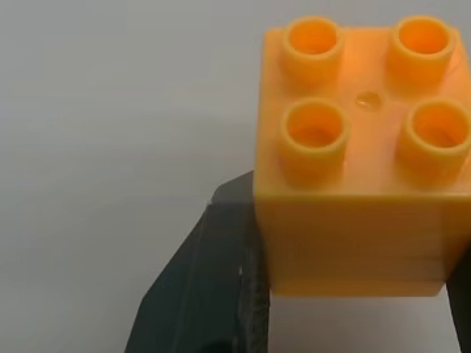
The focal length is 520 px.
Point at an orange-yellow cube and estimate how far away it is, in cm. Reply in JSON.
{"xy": [377, 186], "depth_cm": 7.0}
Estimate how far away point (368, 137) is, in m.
0.074
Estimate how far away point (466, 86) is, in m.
0.076
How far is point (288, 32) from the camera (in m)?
0.081
